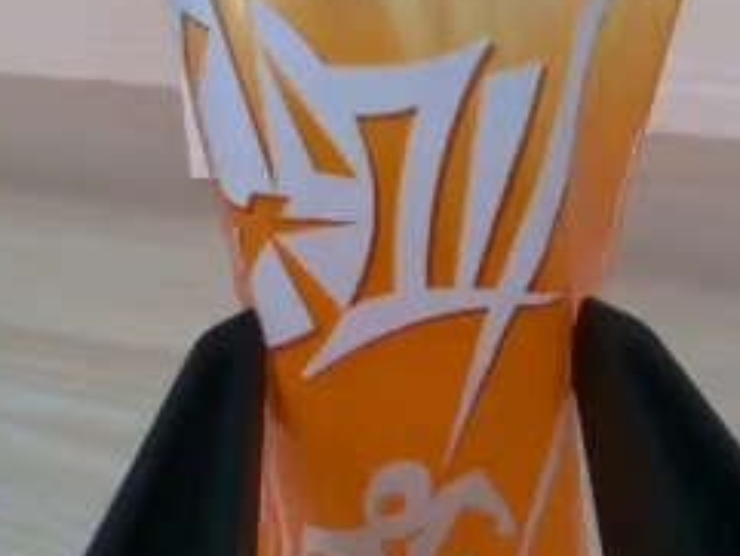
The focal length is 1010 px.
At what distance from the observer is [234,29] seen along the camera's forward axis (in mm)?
104

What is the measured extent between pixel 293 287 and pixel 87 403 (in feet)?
0.615

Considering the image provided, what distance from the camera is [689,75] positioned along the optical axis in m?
0.429

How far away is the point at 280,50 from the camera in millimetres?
105

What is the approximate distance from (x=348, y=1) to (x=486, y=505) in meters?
0.064

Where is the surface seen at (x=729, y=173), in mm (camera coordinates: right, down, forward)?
(142, -41, 411)

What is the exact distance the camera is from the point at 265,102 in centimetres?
10.8

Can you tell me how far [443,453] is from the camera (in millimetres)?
124

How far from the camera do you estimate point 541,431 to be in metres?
0.128

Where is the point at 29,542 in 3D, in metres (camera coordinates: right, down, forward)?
(-0.082, 0.063, 0.235)

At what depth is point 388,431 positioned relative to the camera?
0.400 feet

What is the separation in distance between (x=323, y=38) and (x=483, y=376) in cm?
4.4

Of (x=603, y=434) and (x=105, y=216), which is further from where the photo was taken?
(x=105, y=216)

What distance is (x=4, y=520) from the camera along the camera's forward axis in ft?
0.793

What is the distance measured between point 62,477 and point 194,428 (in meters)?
0.168

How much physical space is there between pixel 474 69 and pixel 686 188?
32.2 cm

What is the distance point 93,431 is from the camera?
0.902ft

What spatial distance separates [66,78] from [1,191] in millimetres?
132

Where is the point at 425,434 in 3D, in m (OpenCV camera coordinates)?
(0.007, 0.019, 0.123)
